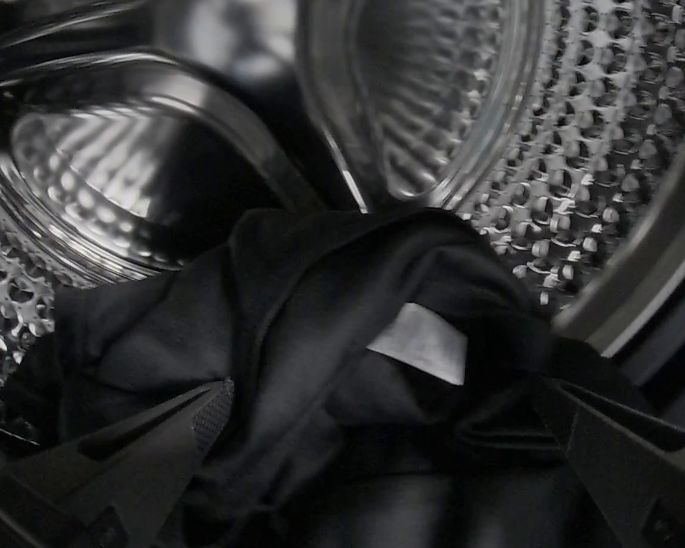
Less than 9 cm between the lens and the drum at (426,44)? nope
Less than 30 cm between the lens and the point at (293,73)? yep
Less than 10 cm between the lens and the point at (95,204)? nope
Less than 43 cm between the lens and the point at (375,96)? yep
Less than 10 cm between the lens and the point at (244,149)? nope
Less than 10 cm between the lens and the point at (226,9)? nope
